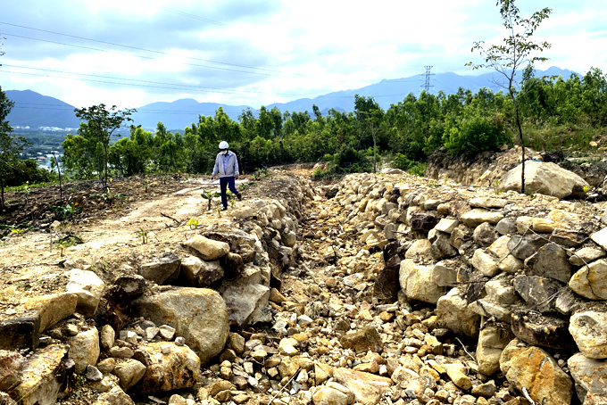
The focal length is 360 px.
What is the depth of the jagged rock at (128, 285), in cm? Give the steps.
Opposite edges: (114, 283), (145, 283)
True span ≈ 34.7 cm
Span in pixels = 145 − 114 = 31 px
Depth = focal length × true span ÷ span in pixels = 360 × 34.7 ÷ 31 = 403.0 cm
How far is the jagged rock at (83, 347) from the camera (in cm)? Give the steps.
Opposite edges: (82, 331), (82, 372)
True span ≈ 33.6 cm
Span in pixels = 372 − 331 = 41 px
Depth = focal length × true span ÷ span in pixels = 360 × 33.6 ÷ 41 = 295.0 cm
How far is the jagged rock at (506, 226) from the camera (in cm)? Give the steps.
Opposite edges: (495, 227), (516, 227)
True span ≈ 30.2 cm
Span in pixels = 516 − 495 = 21 px
Depth = focal length × true span ÷ span in pixels = 360 × 30.2 ÷ 21 = 517.7 cm
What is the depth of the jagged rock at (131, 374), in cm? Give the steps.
Opposite edges: (120, 385), (145, 366)
True span ≈ 26.8 cm
Span in pixels = √((145 − 120)² + (385 − 366)²) = 31 px
Depth = focal length × true span ÷ span in pixels = 360 × 26.8 ÷ 31 = 311.2 cm
